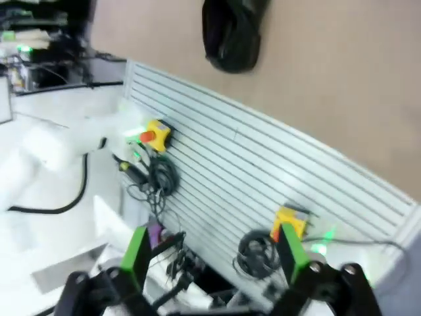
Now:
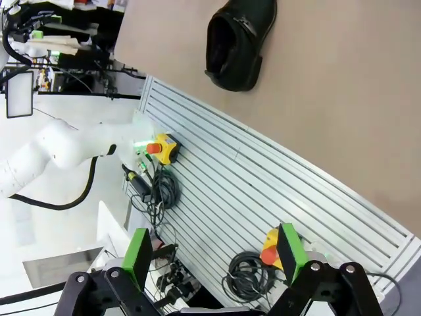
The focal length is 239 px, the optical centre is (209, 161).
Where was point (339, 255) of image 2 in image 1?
[346, 227]
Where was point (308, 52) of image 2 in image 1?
[311, 31]
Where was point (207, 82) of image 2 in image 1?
[203, 65]
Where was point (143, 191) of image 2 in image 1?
[139, 180]
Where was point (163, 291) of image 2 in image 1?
[174, 278]
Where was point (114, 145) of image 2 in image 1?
[104, 138]
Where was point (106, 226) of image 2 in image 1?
[105, 219]
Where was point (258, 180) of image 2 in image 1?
[260, 158]
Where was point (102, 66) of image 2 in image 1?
[75, 54]
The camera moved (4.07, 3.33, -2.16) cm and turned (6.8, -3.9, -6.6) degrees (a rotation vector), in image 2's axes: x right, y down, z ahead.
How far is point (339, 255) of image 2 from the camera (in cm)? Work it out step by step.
In image 1: (346, 227)
Lens distortion: too large to triangulate
Depth ≈ 46.8 cm
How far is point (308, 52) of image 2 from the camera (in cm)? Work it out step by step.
In image 1: (311, 31)
Lens distortion: too large to triangulate
Depth ≈ 35.5 cm
